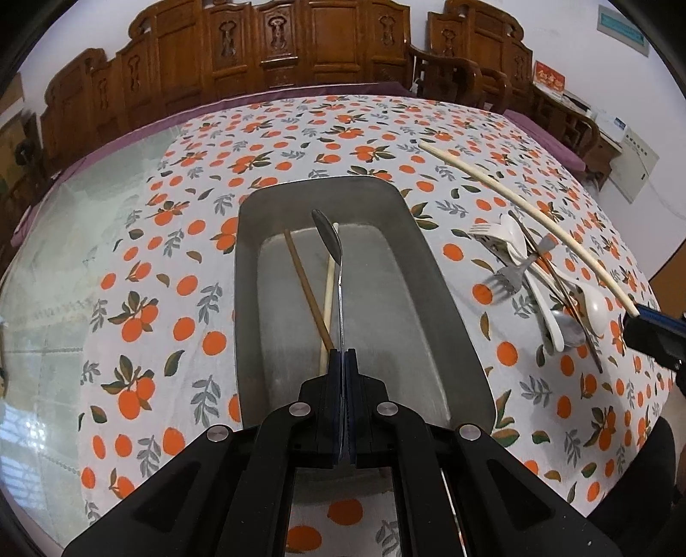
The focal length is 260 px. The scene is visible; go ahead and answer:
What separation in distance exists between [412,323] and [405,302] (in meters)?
0.018

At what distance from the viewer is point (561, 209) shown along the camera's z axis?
0.299 m

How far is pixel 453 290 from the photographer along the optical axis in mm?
210

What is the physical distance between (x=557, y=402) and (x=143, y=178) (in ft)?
1.965

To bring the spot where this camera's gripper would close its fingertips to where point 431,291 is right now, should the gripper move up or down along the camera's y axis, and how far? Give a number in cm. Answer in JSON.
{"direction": "up", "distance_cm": 3.4}

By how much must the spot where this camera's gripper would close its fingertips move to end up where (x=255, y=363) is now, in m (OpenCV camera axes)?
(-0.053, 0.009, 0.021)

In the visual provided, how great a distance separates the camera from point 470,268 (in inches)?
8.77

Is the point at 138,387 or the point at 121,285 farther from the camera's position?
the point at 121,285

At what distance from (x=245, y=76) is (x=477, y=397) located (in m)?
1.295

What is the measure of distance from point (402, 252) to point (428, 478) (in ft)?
0.578

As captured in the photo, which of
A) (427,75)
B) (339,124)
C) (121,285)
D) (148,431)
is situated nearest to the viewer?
(148,431)

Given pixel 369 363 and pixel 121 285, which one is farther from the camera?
pixel 121 285

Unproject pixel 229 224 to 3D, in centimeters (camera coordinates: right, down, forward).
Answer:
(-11.5, -6.8, 24.4)

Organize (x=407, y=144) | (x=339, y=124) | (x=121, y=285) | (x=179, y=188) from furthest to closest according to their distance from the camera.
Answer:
1. (x=339, y=124)
2. (x=407, y=144)
3. (x=179, y=188)
4. (x=121, y=285)

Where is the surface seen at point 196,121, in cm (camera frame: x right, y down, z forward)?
(-31.9, -37.1, 42.3)

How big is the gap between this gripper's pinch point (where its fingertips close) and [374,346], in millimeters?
55

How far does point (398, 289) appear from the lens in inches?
8.11

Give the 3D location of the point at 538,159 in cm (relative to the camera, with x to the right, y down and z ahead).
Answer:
(42.0, -28.4, 39.5)

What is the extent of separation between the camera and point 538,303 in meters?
0.194

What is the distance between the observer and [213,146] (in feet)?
1.130

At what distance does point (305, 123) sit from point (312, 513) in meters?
0.502

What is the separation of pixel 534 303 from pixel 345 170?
0.258 m

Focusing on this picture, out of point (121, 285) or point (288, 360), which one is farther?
point (121, 285)

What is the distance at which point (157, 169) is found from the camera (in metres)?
0.318

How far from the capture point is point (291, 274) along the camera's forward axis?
0.209 metres

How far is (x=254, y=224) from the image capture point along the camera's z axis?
7.85 inches

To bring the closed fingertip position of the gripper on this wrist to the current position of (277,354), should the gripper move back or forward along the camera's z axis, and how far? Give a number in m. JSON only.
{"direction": "forward", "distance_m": 0.043}
